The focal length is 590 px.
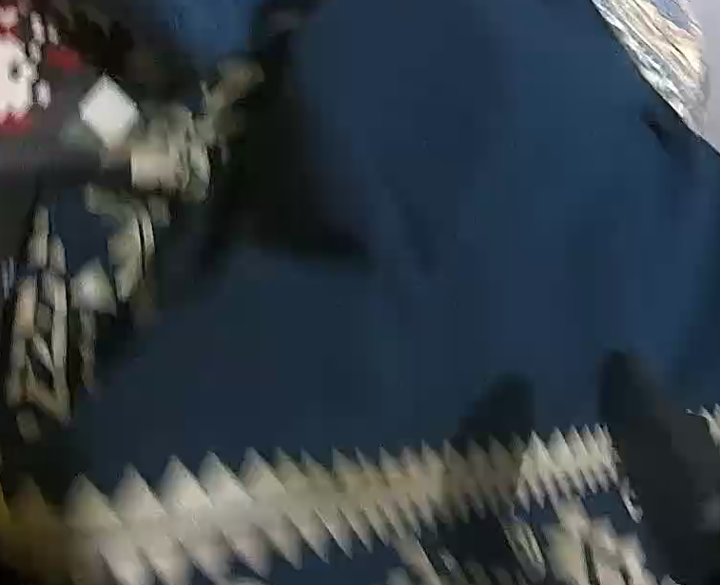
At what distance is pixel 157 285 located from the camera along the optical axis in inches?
4.05

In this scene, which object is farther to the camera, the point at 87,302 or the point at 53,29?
the point at 53,29

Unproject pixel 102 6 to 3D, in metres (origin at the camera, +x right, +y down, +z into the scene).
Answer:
(-0.065, -0.066, 0.119)

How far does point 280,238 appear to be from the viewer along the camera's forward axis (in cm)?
11.0

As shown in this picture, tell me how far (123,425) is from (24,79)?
0.088 metres

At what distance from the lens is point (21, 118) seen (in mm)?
112

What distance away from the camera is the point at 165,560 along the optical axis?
7.5 centimetres

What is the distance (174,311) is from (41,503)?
0.130ft

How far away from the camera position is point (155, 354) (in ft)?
0.296

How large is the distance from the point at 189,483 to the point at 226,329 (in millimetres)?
28

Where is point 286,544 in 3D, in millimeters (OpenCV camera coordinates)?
(-12, 41, 87)

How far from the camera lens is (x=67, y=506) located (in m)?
0.072

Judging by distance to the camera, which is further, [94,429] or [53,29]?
[53,29]

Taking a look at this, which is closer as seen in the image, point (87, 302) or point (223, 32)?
point (87, 302)

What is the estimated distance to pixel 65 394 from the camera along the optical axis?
3.59 inches

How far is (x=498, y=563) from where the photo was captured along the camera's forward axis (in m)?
0.107

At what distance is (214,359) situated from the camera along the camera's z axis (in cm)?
9.5

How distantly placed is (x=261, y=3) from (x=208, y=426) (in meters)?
0.105

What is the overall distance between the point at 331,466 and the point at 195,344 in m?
0.031

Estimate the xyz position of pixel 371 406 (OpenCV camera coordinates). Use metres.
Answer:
(0.002, 0.021, 0.107)

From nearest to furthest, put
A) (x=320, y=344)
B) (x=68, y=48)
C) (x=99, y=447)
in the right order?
1. (x=99, y=447)
2. (x=320, y=344)
3. (x=68, y=48)

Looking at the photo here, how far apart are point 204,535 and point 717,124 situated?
6.017 feet

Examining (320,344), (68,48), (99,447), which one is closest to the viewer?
(99,447)
